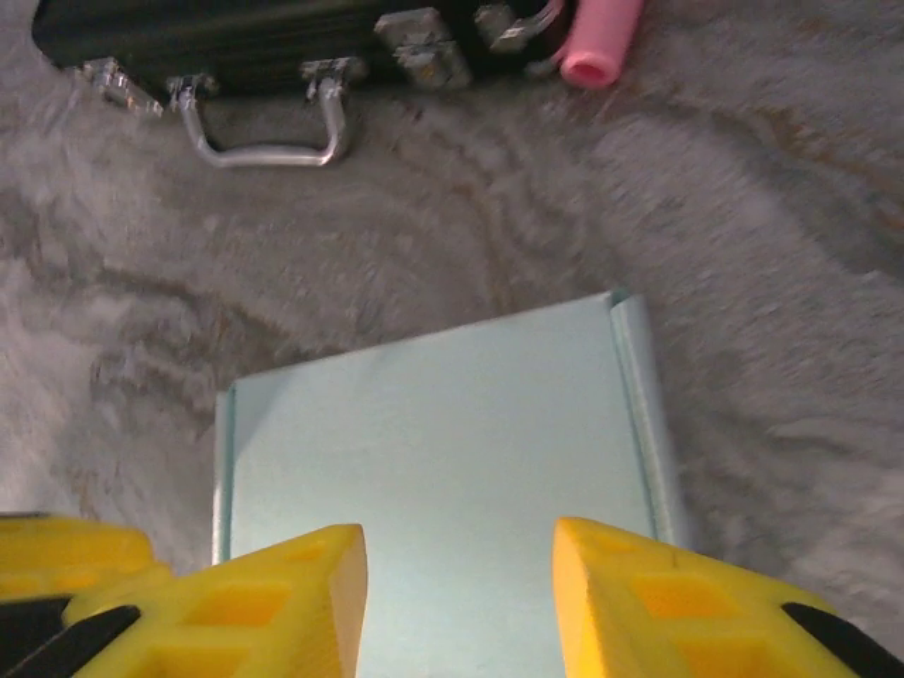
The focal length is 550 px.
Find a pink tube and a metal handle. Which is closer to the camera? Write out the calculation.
Pink tube: at (603, 24), depth: about 20.7 cm
Metal handle: at (262, 154), depth: about 28.3 cm
Compare the depths: 20.7 < 28.3
Closer: pink tube
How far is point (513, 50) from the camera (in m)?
0.214
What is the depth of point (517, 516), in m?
0.154
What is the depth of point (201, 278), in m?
0.293
